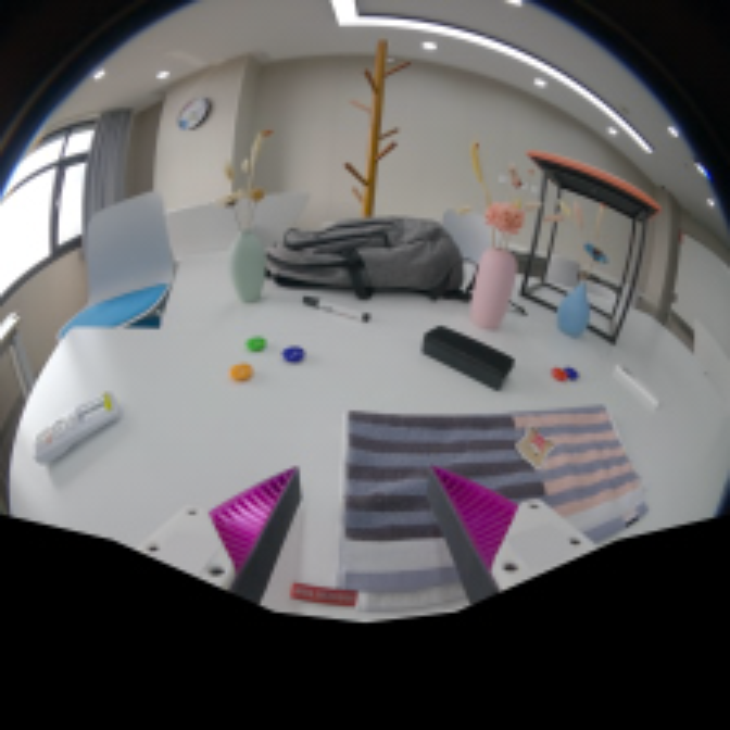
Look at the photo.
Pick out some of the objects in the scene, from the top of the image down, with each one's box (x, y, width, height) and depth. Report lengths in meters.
- blue chair: [166, 192, 144, 69], 1.224 m
- blue chair: [443, 209, 49, 58], 1.417 m
- gray backpack: [267, 218, 202, 82], 0.546 m
- green vase: [228, 231, 39, 72], 0.484 m
- pink vase: [469, 248, 49, 81], 0.453 m
- blue vase: [557, 280, 33, 59], 0.514 m
- black case: [424, 326, 91, 65], 0.351 m
- green disc: [248, 336, 19, 16], 0.381 m
- dark blue disc: [284, 345, 22, 17], 0.365 m
- orange disc: [231, 362, 23, 19], 0.325 m
- striped cloth: [339, 404, 306, 202], 0.168 m

